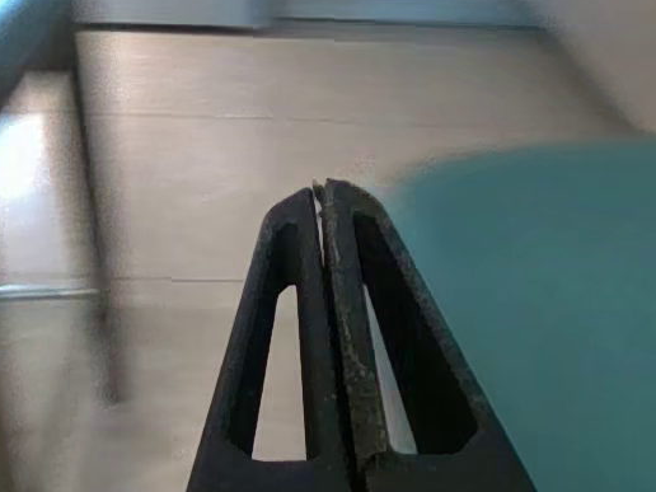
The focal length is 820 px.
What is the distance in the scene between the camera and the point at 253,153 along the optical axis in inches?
64.90

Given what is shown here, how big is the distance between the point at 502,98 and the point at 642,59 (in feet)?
1.22

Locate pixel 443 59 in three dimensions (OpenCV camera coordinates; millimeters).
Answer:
(292, -478, 2115)

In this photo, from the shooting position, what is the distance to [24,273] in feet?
4.21

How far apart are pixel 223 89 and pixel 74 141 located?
42.99 inches

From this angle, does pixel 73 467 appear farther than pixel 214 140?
No

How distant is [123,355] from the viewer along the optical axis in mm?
1133

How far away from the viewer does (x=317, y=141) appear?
5.603 ft

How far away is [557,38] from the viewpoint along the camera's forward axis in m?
2.06

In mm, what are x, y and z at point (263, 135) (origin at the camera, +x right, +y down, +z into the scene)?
(-135, -233, 1715)

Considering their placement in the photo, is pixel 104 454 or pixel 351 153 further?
pixel 351 153

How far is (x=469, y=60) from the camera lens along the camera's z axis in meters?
2.11

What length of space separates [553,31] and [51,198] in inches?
51.34

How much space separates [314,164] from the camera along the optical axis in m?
1.62

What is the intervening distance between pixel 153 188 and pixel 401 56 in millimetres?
880

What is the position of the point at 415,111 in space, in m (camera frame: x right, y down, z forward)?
(0.193, -0.302, 1.850)

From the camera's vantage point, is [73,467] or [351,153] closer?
[73,467]

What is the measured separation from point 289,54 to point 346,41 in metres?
0.19

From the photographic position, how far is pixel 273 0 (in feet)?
7.42

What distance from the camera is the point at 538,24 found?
2321 millimetres

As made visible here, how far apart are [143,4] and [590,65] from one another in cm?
113.5
